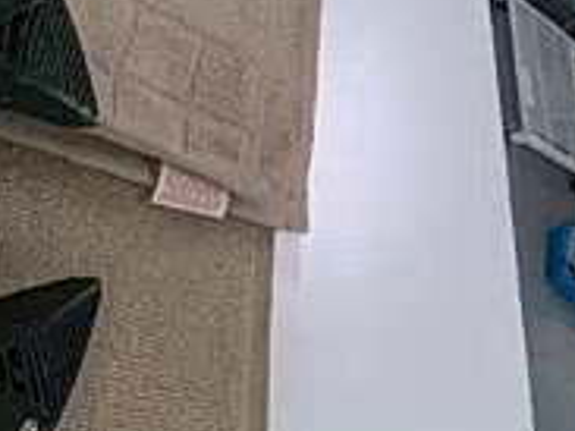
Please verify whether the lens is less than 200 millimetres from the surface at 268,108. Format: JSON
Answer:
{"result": false}
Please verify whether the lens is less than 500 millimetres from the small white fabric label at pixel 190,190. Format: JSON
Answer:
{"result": true}
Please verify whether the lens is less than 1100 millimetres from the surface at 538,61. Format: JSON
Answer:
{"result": false}
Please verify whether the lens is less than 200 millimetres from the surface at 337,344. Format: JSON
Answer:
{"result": false}
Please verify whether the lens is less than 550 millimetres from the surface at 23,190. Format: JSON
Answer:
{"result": true}
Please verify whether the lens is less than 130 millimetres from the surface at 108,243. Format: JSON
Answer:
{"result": false}
